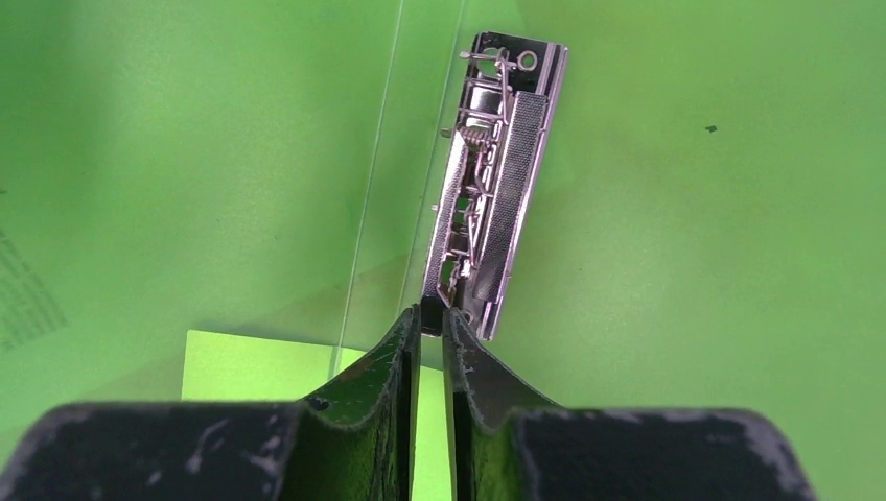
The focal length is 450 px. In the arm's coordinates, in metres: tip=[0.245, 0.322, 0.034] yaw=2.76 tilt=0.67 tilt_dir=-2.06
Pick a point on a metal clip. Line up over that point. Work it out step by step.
Metal clip: at (496, 135)
Spot straight below the gripper: (429, 306)
Error right in the image ≈ 0.022 m
Error up in the image ≈ 0.058 m
Image right, in the arm's axes = (cos(yaw), sin(yaw)) = (cos(2.76), sin(2.76)) = (-0.928, 0.372)
Image up, in the arm's axes = (-sin(yaw), cos(yaw)) = (-0.372, -0.928)
Move = error right · image right + error up · image up = 0.022 · (-0.928, 0.372) + 0.058 · (-0.372, -0.928) = (-0.042, -0.046) m
Target = tip + move = (0.245, 0.322) + (-0.042, -0.046) = (0.203, 0.276) m
Length of the move = √((-0.042)² + (-0.046)²) = 0.062 m
Lined up before moving (within 0.02 m)? 0.062 ≥ 0.02, so no
